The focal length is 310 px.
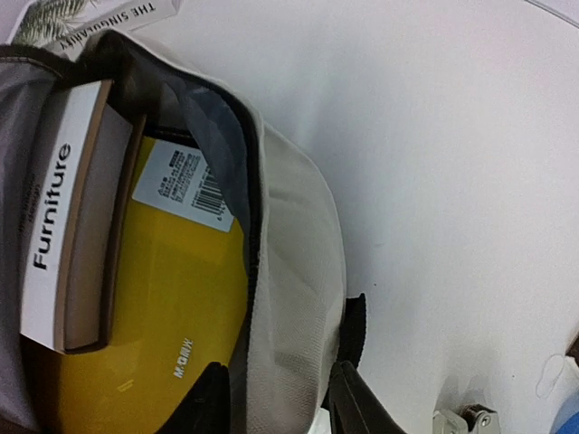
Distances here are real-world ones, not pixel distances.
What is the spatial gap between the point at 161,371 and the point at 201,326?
0.130ft

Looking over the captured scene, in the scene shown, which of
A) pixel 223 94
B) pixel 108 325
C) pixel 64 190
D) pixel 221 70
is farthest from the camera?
pixel 221 70

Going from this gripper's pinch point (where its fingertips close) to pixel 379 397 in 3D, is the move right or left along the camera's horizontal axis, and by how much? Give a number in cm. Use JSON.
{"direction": "right", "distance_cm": 5.6}

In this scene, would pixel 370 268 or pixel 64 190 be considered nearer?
pixel 64 190

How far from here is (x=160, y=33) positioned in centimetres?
25.6

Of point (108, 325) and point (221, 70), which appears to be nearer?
point (108, 325)

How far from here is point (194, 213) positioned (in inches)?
6.83

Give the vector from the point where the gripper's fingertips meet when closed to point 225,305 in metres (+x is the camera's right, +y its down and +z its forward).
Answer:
(-0.033, -0.004, 0.068)

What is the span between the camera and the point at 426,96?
0.675 feet

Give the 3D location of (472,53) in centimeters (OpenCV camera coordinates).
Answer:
(16.6, -14.3, 21.2)

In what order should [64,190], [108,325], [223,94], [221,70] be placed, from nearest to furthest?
1. [223,94]
2. [64,190]
3. [108,325]
4. [221,70]

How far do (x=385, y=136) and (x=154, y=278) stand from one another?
0.573 ft

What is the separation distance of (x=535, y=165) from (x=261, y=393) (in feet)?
0.795

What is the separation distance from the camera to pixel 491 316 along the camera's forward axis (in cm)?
16.4

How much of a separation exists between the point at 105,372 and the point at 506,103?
35.5 centimetres

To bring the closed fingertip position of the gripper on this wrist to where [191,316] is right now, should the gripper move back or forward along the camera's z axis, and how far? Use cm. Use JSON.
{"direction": "forward", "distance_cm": 7.0}

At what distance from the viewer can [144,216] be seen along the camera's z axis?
0.177 m

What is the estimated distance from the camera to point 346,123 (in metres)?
0.207

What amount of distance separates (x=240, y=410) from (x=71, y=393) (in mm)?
174

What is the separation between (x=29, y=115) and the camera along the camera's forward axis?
5.61 inches

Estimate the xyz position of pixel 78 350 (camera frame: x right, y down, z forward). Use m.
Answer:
(-0.115, 0.074, 0.138)

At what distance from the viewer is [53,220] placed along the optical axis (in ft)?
0.460

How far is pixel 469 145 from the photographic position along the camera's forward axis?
193mm

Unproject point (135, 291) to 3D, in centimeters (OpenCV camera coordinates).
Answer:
(-8.9, 4.5, 17.0)

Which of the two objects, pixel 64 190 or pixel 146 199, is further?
pixel 146 199

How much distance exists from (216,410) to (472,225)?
187mm

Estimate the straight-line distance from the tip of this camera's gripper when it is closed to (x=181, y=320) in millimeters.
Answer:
92
